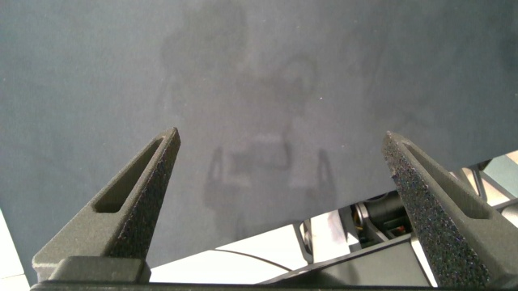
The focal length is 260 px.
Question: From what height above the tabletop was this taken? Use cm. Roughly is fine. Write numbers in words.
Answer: Twenty-seven centimetres.

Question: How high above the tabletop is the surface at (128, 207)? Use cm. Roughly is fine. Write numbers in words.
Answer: Nineteen centimetres.

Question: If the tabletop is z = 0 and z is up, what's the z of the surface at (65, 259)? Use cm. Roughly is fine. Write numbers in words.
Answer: Twenty-one centimetres.

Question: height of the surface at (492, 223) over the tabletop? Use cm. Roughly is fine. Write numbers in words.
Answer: Twenty centimetres.

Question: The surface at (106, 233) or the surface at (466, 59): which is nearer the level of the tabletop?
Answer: The surface at (466, 59).

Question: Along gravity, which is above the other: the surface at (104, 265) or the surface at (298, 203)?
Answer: The surface at (104, 265).

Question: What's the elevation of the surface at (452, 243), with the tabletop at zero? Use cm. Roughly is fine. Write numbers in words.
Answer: Nineteen centimetres.

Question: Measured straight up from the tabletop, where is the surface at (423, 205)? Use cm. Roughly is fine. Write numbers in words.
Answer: Eighteen centimetres.

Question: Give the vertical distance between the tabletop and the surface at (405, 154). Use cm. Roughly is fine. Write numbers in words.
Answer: Seventeen centimetres.

